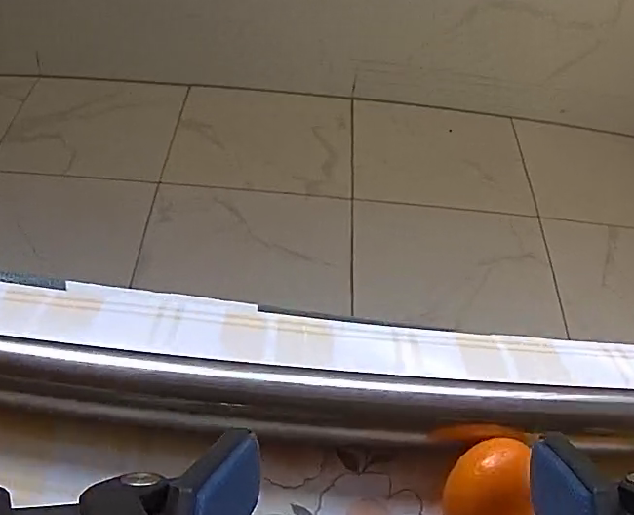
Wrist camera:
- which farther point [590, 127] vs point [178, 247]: Point [590, 127].
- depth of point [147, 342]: 29.9 centimeters.
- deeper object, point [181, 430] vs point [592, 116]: Point [592, 116].
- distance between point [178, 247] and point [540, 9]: 71.2 centimeters.
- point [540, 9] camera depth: 114.8 centimeters.
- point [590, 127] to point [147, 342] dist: 120.5 centimeters.
